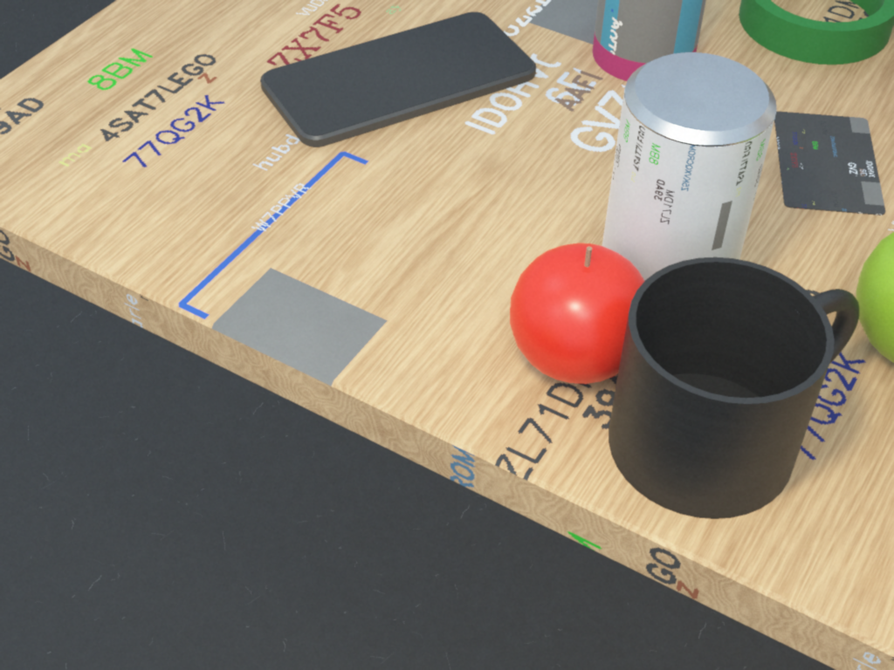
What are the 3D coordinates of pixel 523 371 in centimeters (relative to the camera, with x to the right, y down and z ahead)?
(3.6, 1.7, 61.0)

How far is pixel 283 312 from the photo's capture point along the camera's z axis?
0.634 metres

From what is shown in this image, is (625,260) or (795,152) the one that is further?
(795,152)

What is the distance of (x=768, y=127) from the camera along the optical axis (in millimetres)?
552

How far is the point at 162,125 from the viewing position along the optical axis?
0.735 m

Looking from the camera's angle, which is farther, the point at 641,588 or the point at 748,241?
the point at 641,588

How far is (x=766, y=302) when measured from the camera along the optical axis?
56.0 centimetres

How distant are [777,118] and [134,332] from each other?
3.547ft

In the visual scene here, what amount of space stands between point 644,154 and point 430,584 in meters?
0.913

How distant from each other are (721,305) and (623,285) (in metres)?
0.044

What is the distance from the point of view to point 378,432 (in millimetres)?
607

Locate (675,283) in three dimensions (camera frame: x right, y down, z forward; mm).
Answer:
(98, -22, 557)

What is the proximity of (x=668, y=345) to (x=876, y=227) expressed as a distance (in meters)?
0.173

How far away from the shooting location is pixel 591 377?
58.1 cm

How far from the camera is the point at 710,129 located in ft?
1.778

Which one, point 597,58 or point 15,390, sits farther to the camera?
point 15,390

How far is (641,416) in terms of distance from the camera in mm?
534
